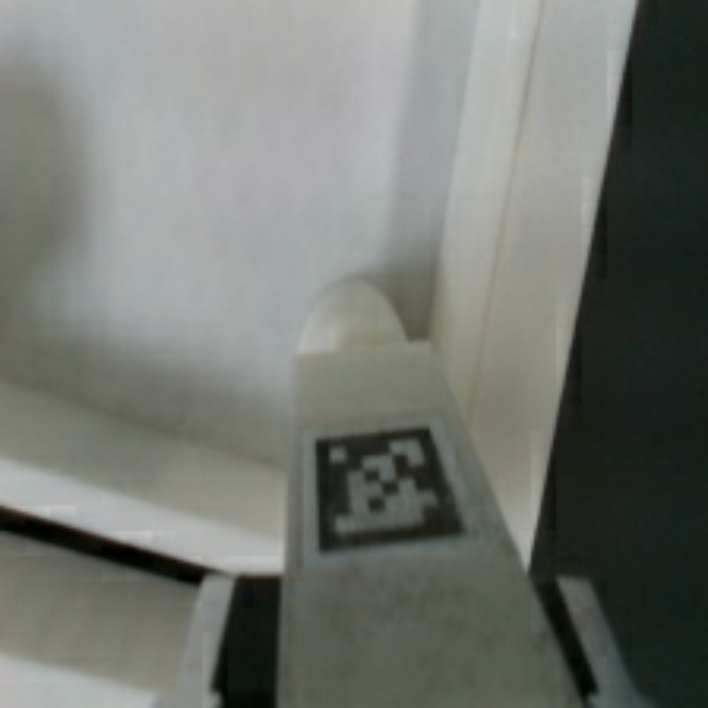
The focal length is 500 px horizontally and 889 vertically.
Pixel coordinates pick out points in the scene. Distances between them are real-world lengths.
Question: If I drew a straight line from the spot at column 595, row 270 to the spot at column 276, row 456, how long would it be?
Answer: approx. 97 mm

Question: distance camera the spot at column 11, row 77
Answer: approx. 125 mm

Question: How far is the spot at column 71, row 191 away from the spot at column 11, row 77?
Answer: approx. 21 mm

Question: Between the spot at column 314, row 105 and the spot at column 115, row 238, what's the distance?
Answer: approx. 56 mm

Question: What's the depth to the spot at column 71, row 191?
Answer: approx. 130 mm

